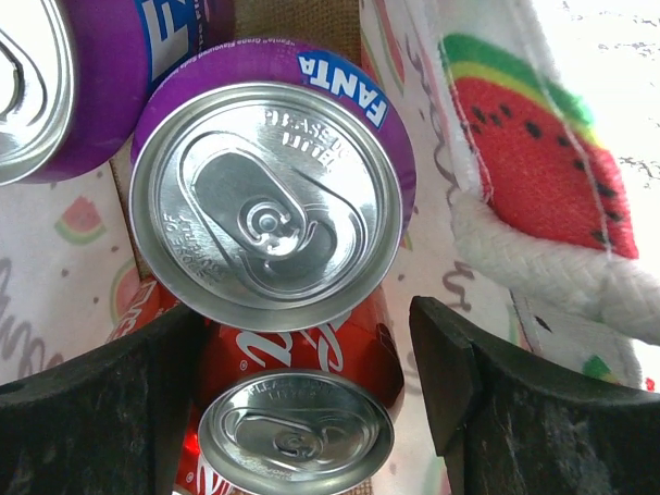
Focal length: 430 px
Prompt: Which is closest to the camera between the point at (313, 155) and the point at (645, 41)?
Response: the point at (313, 155)

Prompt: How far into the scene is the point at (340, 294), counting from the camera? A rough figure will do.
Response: 9cm

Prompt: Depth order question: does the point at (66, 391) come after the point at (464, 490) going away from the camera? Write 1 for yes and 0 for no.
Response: 0

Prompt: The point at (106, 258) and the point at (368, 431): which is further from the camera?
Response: the point at (106, 258)

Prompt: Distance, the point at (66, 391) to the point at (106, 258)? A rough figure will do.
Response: 14cm

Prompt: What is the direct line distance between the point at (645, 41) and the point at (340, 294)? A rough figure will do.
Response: 18cm

